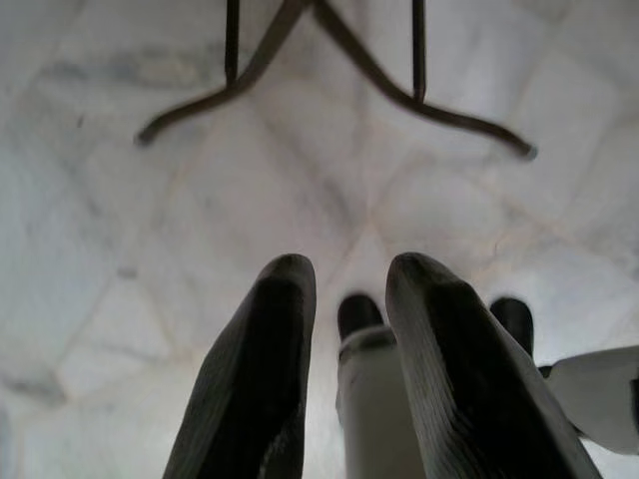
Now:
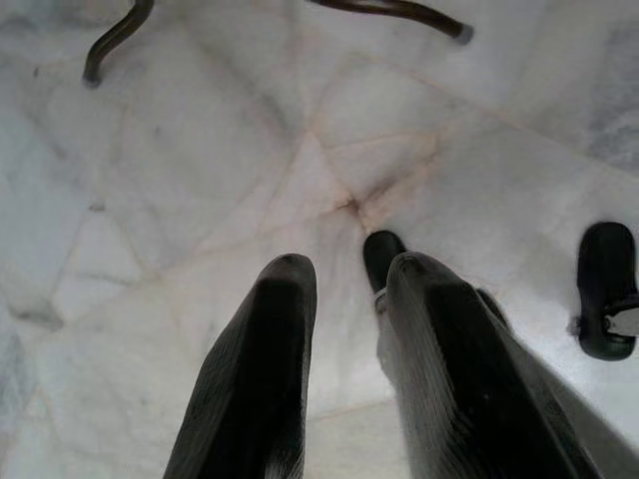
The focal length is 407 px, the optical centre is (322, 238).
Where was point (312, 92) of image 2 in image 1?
[376, 185]
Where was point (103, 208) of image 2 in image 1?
[134, 274]
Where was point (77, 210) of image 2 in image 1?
[104, 272]
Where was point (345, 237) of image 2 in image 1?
hidden
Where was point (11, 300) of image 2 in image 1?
[5, 367]
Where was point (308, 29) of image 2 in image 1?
[376, 125]
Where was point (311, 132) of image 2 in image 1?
[371, 223]
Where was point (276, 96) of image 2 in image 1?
[339, 183]
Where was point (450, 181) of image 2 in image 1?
[506, 287]
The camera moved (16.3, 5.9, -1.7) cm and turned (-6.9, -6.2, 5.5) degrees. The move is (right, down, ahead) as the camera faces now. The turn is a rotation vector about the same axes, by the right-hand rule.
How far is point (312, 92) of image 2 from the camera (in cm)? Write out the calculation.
Same point in image 1: (376, 185)
Lens distortion: small
With the camera's turn undone = (376, 185) rotated by (6.9, 6.2, -5.5) degrees = (415, 125)
Disparity in x = 415 - 312 = 103 px
Pixels from centre = 415 - 322 = 93 px
Depth = (focal length · move right - pixels from centre · move ahead) / disparity = (407 · 16.3 - 93 · (-1.7)) / 103 = (6634.1 - (-158.1)) / 103 = 6792.2 / 103 = 65.9 cm
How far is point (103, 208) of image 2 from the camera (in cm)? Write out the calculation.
Same point in image 1: (134, 274)
Lens distortion: small
With the camera's turn undone = (134, 274) rotated by (6.9, 6.2, -5.5) degrees = (188, 239)
Disparity in x = 188 - 103 = 85 px
Pixels from centre = 188 - 322 = -134 px
Depth = (focal length · move right - pixels from centre · move ahead) / disparity = (407 · 16.3 - (-134) · (-1.7)) / 85 = (6634.1 - 227.8) / 85 = 6406.3 / 85 = 75.4 cm
